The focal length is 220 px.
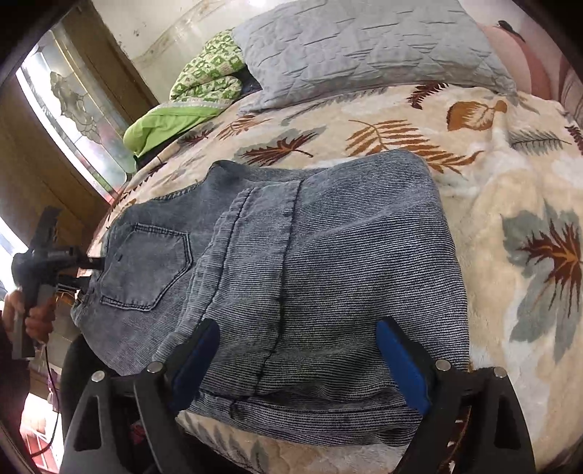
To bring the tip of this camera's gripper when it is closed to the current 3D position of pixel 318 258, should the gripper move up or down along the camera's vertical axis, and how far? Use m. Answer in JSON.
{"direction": "up", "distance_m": 0.036}

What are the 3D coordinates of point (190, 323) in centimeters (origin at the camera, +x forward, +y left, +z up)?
(13.8, 7.3, -4.6)

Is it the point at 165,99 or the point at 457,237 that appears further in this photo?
the point at 165,99

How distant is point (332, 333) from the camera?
114 millimetres

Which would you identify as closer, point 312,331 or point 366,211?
point 312,331

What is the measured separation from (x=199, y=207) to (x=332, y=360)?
0.720ft

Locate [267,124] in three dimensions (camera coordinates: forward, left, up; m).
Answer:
(0.385, 0.056, 0.263)

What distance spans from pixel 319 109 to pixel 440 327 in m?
0.404

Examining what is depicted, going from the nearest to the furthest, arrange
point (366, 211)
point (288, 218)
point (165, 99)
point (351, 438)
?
point (351, 438)
point (366, 211)
point (288, 218)
point (165, 99)

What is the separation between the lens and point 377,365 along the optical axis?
0.320 ft

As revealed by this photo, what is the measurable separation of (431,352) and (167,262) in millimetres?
230

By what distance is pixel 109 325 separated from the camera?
0.172 metres

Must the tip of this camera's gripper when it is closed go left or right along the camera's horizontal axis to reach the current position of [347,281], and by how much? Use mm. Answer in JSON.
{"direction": "right", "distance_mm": 28}

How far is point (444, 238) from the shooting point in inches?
4.16

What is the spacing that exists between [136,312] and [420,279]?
0.789ft

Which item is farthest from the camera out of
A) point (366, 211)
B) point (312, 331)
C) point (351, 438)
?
point (366, 211)

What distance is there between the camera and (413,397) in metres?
0.062

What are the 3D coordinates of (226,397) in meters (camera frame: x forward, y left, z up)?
(0.102, 0.039, -0.078)

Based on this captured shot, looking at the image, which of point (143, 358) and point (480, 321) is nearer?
point (480, 321)

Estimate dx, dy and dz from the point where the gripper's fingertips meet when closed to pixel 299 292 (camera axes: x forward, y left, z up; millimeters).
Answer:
(1, -1, 16)

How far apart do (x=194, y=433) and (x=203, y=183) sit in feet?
0.884

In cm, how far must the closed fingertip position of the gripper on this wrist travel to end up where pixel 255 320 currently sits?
2.5

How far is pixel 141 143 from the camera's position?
54.8cm

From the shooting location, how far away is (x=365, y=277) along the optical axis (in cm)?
11.8

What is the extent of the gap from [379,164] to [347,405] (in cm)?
15.4

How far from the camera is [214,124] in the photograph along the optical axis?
0.536 m

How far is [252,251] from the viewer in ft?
0.517
